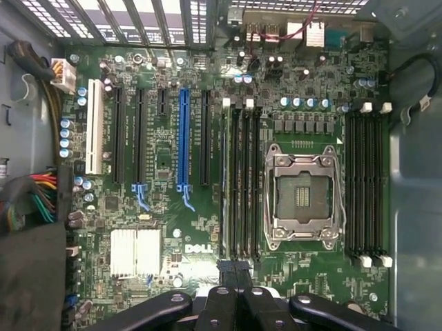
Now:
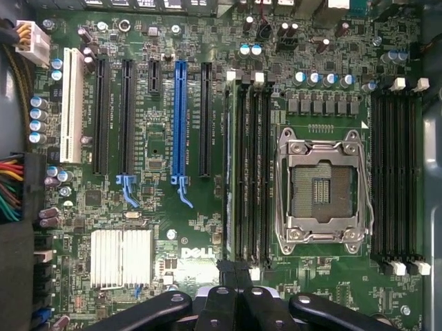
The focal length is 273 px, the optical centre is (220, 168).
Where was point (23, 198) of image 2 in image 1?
[57, 204]
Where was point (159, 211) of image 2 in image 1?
[167, 213]
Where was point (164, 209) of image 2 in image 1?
[170, 212]
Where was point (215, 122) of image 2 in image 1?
[213, 139]
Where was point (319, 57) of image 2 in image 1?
[301, 84]
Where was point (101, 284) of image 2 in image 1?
[119, 274]
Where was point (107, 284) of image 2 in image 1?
[124, 274]
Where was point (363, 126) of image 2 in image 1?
[338, 142]
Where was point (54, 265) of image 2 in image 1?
[79, 259]
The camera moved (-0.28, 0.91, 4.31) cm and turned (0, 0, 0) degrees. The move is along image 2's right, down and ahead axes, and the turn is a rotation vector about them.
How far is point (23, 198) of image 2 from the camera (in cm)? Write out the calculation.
In image 1: (57, 204)
Lens distortion: small
With the camera's turn undone = (57, 204) rotated by (0, 0, 0) degrees = (57, 204)
Disparity in x = 57 - 23 = 34 px
Pixels from centre = 57 - 220 = -163 px
Depth = (focal length * move right - pixels from centre * move ahead) / disparity = (273 * (-0.28) - (-163) * 4.31) / 34 = (-76.44 - (-702.53)) / 34 = 626.09 / 34 = 18.4 cm
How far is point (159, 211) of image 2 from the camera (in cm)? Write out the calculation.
In image 1: (167, 213)
Lens distortion: small
With the camera's turn undone = (167, 213) rotated by (0, 0, 0) degrees = (167, 213)
Disparity in x = 167 - 159 = 8 px, too small to triangulate
Estimated depth: about 21.5 cm
